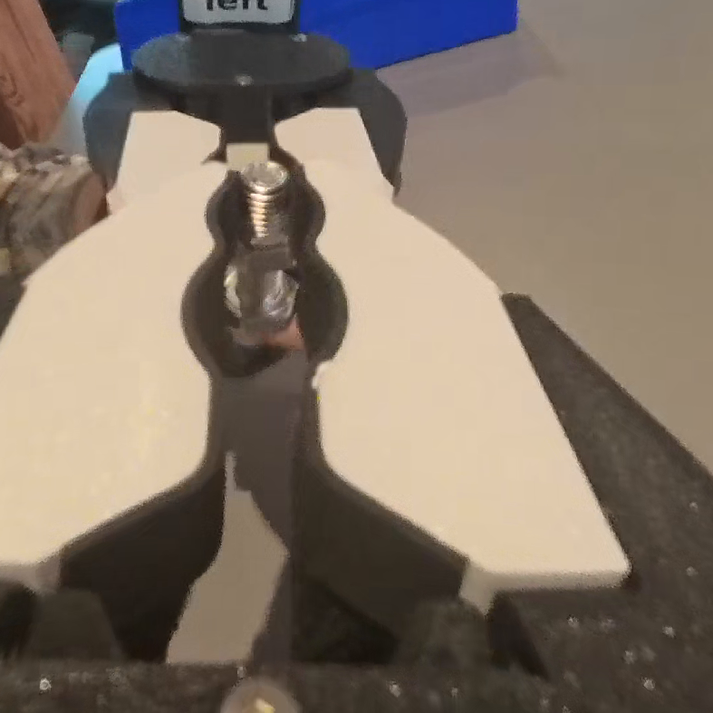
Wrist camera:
Tell me which of the surface at column 144, row 180 and the bolt near column 265, row 216 sits nearer to the lens.

the bolt near column 265, row 216

What is the true 3D distance from the bolt near column 265, row 216 to the surface at column 201, row 375? Round it.

0.06 metres

What's the distance from my viewpoint to the surface at column 322, row 102? Round it.

0.21 metres

depth check: the surface at column 244, row 302 vs the surface at column 42, row 322, which is farther

the surface at column 244, row 302

i need the depth for the surface at column 254, row 659
Round it.

0.25 metres

How far away does the surface at column 201, row 375 sit from the point where this was shot? Round it.

0.08 metres

Where along the depth axis is the surface at column 661, row 68, counting from the camera? Round it.

0.44 metres

